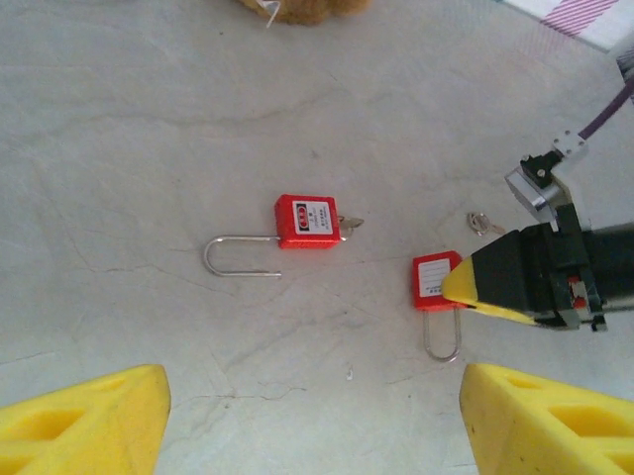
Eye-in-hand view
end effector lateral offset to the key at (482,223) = right by 18.0 cm
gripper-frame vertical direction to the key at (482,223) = down
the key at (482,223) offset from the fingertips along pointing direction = 30.4 cm
